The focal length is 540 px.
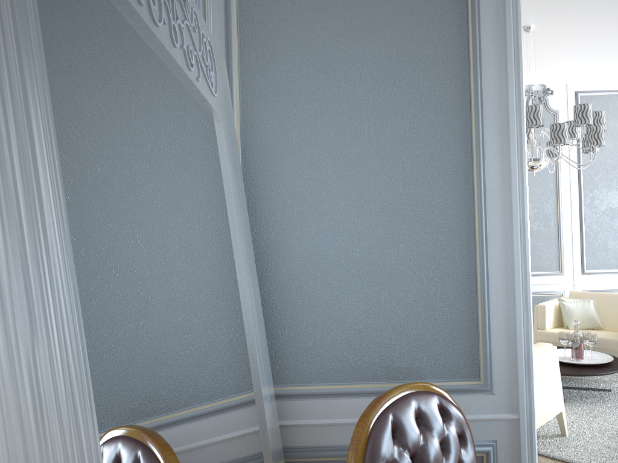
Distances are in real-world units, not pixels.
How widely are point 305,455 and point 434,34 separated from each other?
1408 millimetres

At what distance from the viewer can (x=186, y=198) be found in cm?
89

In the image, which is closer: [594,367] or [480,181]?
[480,181]

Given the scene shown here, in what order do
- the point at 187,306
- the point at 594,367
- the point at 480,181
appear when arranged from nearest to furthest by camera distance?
the point at 187,306, the point at 480,181, the point at 594,367

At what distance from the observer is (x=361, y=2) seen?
1.72 m

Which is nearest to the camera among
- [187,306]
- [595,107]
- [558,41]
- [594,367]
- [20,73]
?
[20,73]

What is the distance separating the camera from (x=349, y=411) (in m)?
1.71

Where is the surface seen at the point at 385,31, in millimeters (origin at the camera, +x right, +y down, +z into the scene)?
(246, -616, 1724)

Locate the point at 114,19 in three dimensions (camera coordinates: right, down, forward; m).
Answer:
(-0.23, -0.24, 0.64)

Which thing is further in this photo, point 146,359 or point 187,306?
point 187,306

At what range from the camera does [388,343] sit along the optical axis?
171 centimetres

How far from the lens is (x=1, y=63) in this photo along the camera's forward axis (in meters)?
0.35

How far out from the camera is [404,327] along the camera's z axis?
1711 millimetres

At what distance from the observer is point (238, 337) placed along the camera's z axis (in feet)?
3.97

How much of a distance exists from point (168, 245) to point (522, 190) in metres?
1.33

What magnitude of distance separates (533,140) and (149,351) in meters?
3.68

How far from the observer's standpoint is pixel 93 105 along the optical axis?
0.53 metres

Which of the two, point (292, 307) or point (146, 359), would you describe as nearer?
point (146, 359)

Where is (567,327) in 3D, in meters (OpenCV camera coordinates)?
(2.30, 0.94, 4.76)

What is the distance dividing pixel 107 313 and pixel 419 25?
1.53 m

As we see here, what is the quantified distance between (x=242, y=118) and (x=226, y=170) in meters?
0.37

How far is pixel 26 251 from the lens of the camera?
342mm

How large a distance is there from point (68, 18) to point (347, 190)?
1267mm
